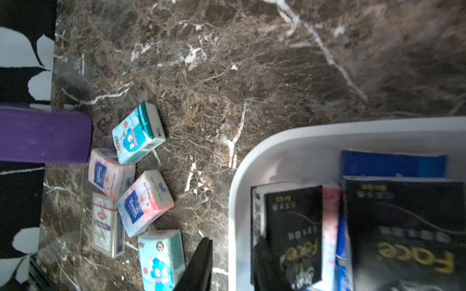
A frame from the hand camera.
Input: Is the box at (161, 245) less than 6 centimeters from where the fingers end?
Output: no
